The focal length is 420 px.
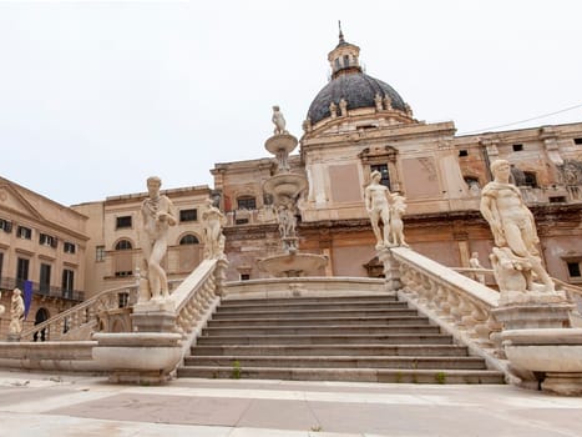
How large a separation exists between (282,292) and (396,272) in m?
3.05

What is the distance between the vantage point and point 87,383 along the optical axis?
5709 mm

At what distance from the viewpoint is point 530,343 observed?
4.24 m

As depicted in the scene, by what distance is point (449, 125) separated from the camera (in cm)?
2655

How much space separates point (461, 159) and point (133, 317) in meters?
26.4

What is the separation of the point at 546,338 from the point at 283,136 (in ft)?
40.1

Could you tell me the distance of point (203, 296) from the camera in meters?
8.75

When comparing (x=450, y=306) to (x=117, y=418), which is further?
(x=450, y=306)

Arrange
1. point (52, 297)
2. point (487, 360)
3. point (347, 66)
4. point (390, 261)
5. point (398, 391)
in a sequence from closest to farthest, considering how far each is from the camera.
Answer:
point (398, 391), point (487, 360), point (390, 261), point (52, 297), point (347, 66)

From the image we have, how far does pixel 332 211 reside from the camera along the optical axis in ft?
84.1

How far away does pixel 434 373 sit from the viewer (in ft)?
17.1

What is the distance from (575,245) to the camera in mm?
22640

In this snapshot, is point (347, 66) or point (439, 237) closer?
point (439, 237)

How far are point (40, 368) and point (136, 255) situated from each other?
96.3 ft

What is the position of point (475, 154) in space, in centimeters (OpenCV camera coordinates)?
(1265, -438, 2789)

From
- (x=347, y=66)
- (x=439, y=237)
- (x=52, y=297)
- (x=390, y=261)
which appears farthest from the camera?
(x=347, y=66)

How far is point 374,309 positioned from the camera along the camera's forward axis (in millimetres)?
8336

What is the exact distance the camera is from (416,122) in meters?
29.2

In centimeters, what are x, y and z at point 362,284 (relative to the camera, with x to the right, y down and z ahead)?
(201, 181, 1157)

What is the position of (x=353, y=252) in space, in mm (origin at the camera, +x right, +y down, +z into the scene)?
(3657, 1962, 24018)

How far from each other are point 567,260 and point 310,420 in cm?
2472

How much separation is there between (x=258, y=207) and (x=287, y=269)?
16243mm

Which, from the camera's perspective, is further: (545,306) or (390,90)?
(390,90)
